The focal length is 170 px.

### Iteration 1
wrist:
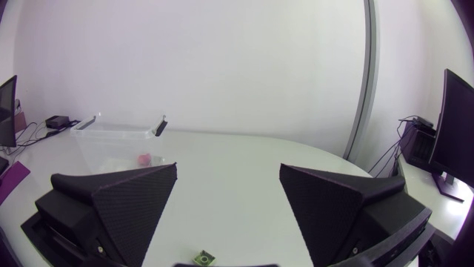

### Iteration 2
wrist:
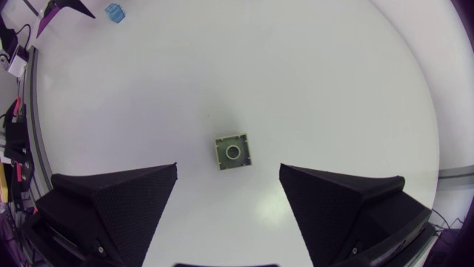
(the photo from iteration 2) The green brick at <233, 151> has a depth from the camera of six inches.
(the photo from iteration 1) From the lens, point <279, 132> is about thirty-two inches away.
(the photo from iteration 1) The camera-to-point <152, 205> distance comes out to three inches.
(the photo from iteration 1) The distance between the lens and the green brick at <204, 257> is nine inches.
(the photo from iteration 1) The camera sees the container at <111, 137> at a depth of thirteen inches.
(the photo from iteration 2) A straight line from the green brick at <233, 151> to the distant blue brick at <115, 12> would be twelve inches long.
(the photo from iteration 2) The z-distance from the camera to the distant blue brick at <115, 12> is seven inches.
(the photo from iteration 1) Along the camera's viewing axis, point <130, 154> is fifteen inches out.
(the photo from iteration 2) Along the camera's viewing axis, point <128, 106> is seven inches out.
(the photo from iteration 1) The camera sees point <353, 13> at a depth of twenty-three inches.
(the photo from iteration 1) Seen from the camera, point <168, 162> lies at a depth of twenty-two inches.
